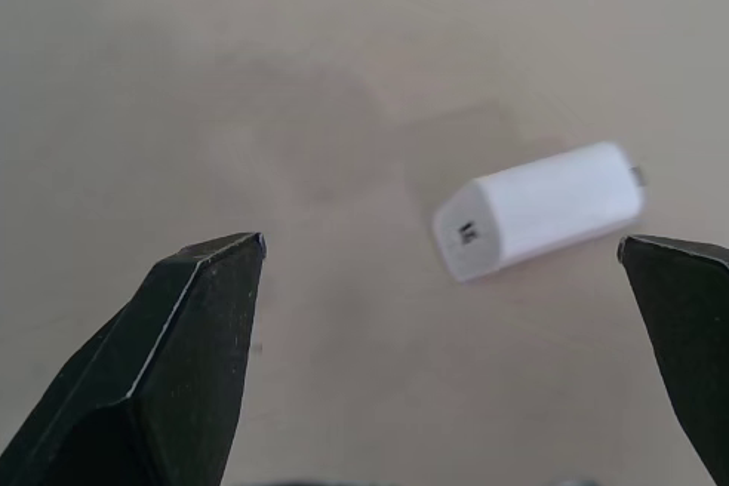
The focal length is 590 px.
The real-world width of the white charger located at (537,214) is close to 0.023 m.
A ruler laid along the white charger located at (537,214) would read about 0.058 m.
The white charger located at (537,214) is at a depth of 0.144 m.
